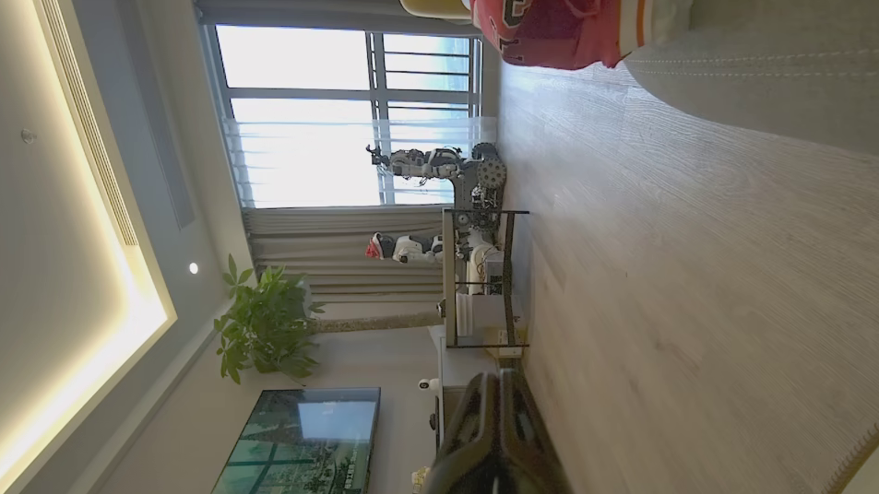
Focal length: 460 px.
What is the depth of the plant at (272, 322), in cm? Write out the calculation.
Real size ≈ 78.0 cm
Opposite edges: (218, 317), (314, 326)
Size in the image = sqrt((314 - 218)^2 + (326 - 317)^2) = 96 px
Distance from the camera = focal length * real size / size in the image = 460 * 78.0 / 96 = 373.8 cm
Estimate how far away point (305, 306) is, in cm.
377.0
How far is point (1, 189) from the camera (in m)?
2.362
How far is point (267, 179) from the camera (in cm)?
398.3
